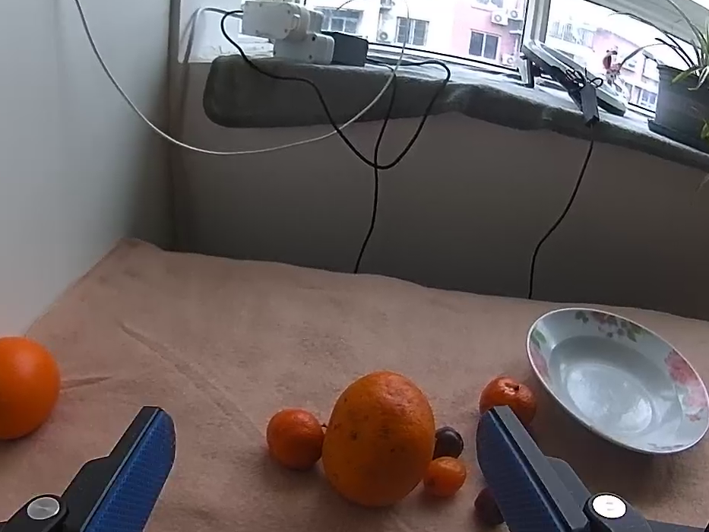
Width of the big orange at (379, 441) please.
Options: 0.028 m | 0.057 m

0.057 m

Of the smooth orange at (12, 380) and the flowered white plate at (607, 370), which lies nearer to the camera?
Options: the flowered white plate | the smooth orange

the smooth orange

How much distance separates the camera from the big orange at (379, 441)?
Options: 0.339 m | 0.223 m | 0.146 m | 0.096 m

0.223 m

